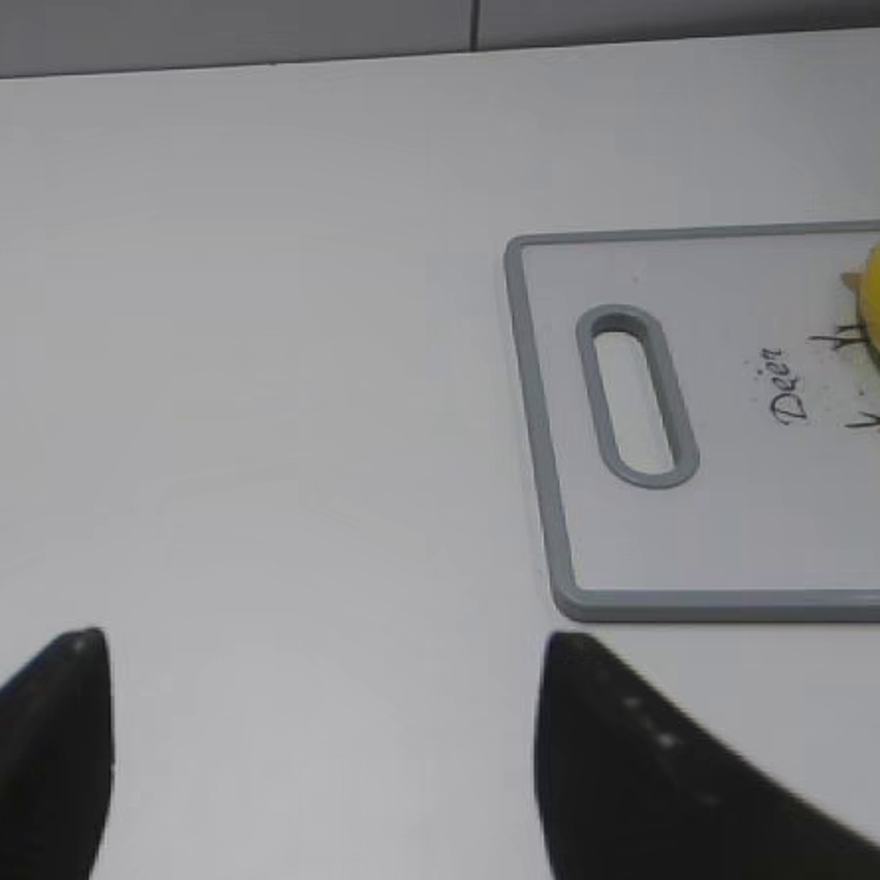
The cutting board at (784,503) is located 13in from the end effector's fingertips.
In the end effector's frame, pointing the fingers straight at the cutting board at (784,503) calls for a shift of 7in right and 3in down.
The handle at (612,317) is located 15in from the end effector's fingertips.
